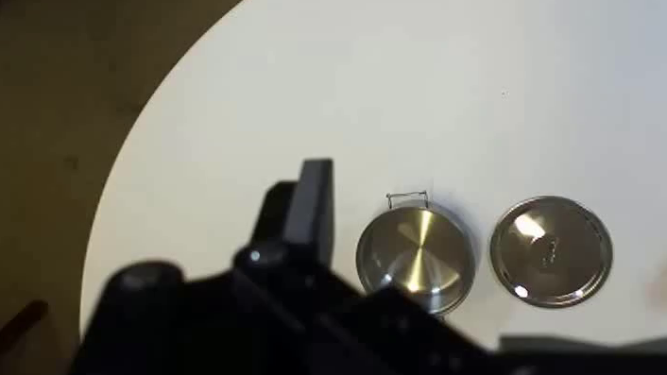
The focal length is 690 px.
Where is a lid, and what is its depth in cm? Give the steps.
Position in the image: (550, 244)
Edge pixels: (501, 220), (601, 284)
Apparent span = √((601 − 501)² + (284 − 220)²) = 119 px
True span ≈ 9.9 cm
Depth = focal length × true span ÷ apparent span = 690 × 9.9 ÷ 119 = 57.4 cm
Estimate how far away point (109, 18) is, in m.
1.53
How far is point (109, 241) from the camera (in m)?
0.69
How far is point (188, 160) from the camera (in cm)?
65.3
